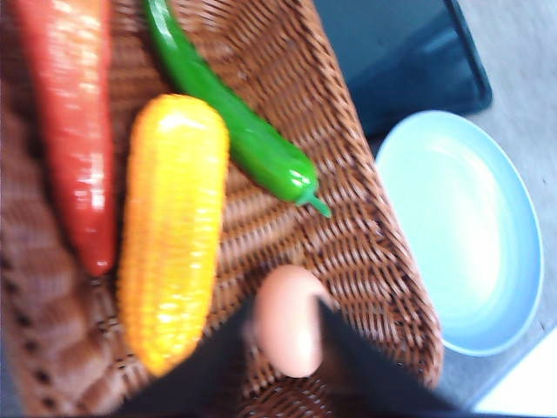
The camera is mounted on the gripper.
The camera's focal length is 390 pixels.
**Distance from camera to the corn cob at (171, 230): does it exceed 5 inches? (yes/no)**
yes

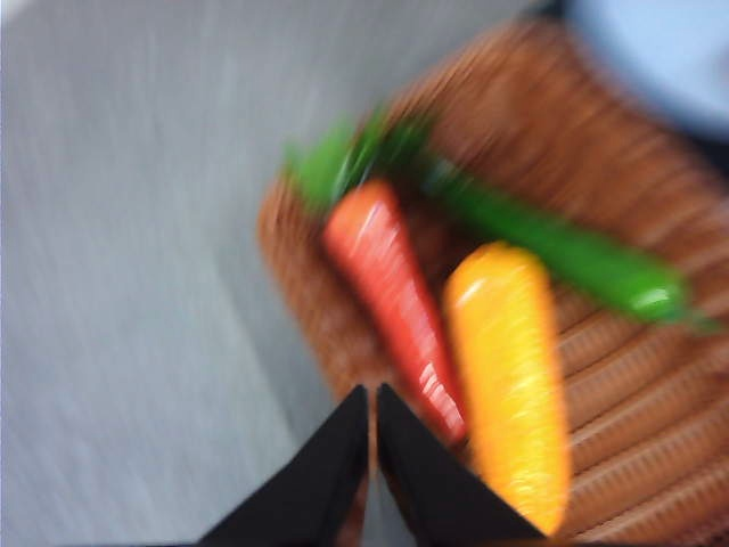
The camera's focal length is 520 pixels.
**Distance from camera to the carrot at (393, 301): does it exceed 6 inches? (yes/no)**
yes

